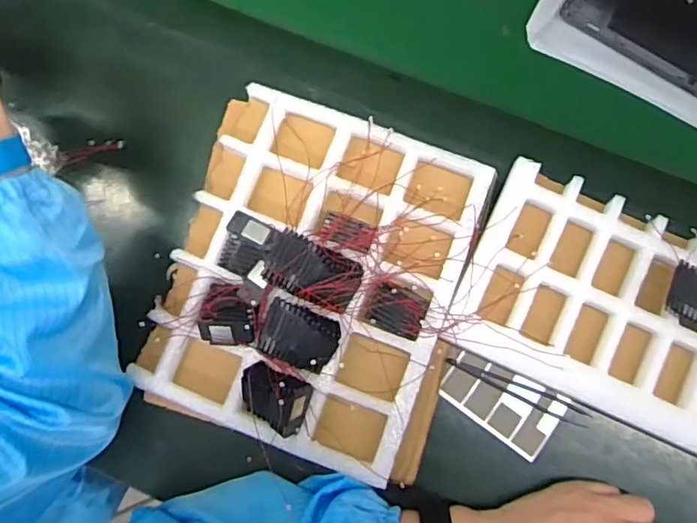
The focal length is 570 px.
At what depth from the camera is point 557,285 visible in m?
0.421

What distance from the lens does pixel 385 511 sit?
1.296 feet

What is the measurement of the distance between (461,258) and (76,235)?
26.0 cm

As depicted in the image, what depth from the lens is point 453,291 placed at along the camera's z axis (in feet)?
1.376

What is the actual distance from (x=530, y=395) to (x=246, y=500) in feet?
0.725

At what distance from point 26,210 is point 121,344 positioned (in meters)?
0.138

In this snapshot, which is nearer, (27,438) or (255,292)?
(27,438)

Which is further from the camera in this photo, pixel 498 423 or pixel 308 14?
pixel 308 14

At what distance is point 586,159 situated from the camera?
0.455m

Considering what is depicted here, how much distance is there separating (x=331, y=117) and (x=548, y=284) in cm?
21.3

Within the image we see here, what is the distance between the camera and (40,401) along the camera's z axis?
0.368 metres

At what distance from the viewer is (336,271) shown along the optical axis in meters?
0.419

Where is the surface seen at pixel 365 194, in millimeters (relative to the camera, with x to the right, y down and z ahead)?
(13, -51, 432)

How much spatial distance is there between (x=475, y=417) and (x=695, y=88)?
0.332 meters

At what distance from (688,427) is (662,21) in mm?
349

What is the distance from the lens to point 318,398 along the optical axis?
1.369 ft

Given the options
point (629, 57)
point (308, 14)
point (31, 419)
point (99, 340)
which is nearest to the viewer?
point (31, 419)

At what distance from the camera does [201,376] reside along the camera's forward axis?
1.469ft

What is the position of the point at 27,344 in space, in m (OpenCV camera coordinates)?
(-0.182, 0.047, 0.337)

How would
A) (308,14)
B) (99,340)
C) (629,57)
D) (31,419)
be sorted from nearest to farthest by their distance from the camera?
(31,419) < (99,340) < (629,57) < (308,14)

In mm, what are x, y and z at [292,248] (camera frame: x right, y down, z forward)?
(-40, -10, 420)

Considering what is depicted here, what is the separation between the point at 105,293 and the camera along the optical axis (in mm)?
405
